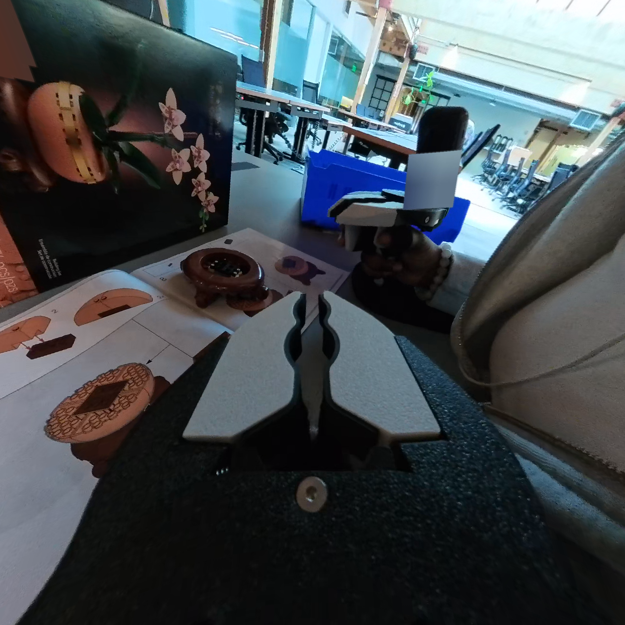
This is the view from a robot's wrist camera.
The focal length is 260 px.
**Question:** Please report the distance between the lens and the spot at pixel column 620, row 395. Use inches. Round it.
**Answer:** 5 in.

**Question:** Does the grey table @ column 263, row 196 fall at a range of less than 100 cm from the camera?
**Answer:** Yes.

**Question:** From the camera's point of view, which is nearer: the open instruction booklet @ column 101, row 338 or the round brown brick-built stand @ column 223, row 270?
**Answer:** The open instruction booklet.

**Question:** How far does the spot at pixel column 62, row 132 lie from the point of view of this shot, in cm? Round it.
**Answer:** 18 cm.

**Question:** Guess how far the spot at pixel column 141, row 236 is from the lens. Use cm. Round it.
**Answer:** 28 cm.

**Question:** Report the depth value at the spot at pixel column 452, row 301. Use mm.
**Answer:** 307 mm.

